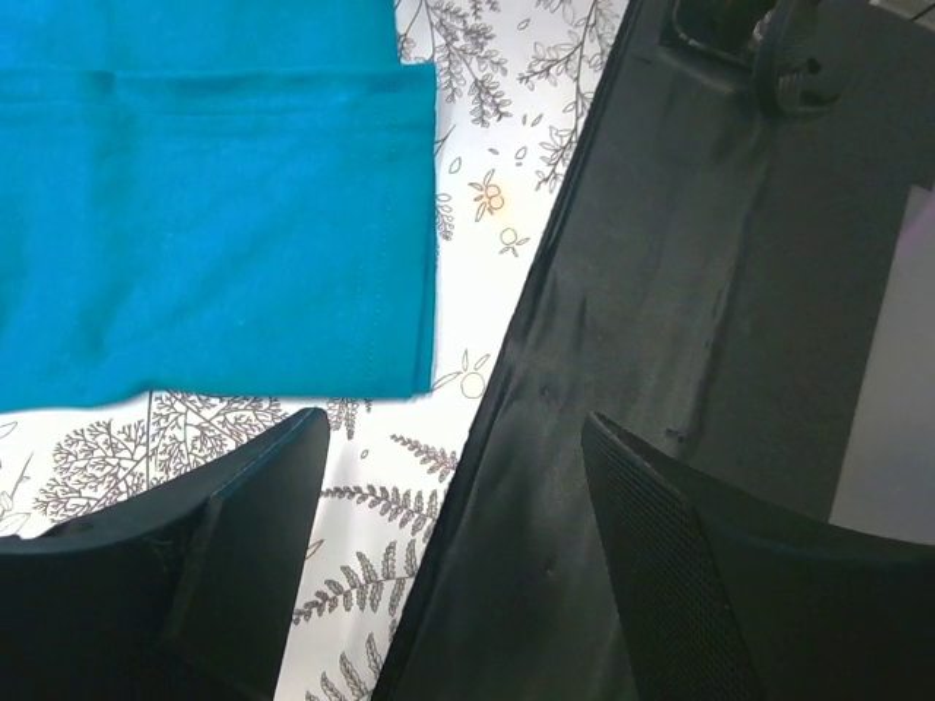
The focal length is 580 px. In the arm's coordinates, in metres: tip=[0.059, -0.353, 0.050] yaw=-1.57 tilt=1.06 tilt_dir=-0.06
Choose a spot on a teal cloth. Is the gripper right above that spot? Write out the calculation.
Teal cloth: at (219, 171)
Spot straight below the gripper: (440, 431)
Gap right in the picture ~ -0.073 m
Gap up in the picture ~ 0.083 m
Picture right, in the arm's axes = (cos(yaw), sin(yaw)) = (cos(-1.57), sin(-1.57)) = (0.001, -1.000)
Picture up, in the arm's axes = (-sin(yaw), cos(yaw)) = (1.000, 0.001)
Move = gap right * picture right + gap up * picture up = -0.073 * (0.001, -1.000) + 0.083 * (1.000, 0.001) = (0.083, 0.073) m
New position = tip + move = (0.059, -0.353) + (0.083, 0.073) = (0.142, -0.280) m
Length of the move = sqrt(0.083**2 + 0.073**2) = 0.111 m
Lined up (within 0.02 m)? 0.111 >= 0.02, so no
